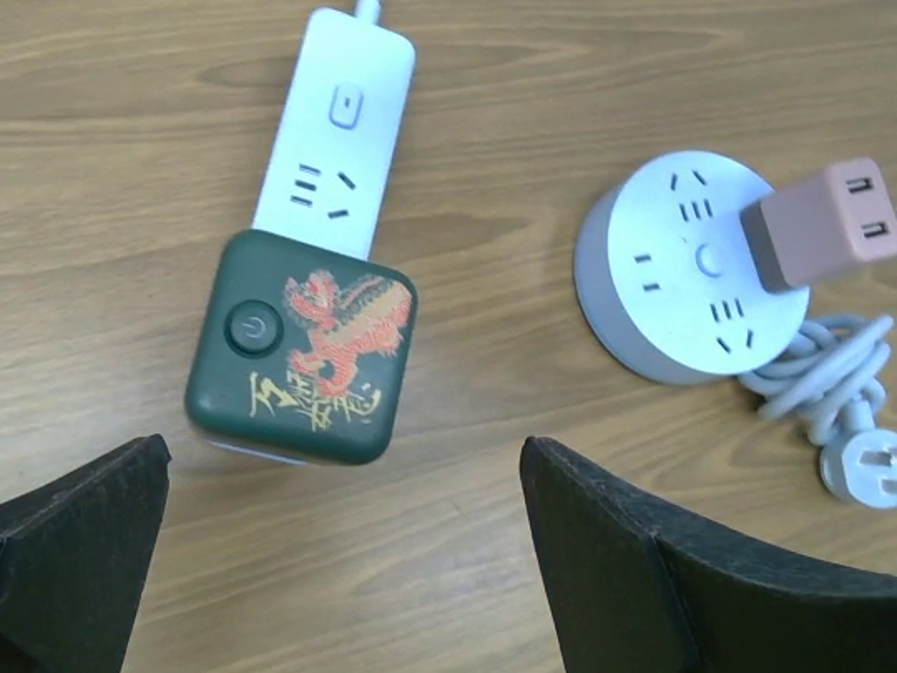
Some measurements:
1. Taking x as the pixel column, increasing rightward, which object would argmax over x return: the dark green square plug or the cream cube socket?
The cream cube socket.
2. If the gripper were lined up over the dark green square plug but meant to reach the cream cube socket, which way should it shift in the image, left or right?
Right.
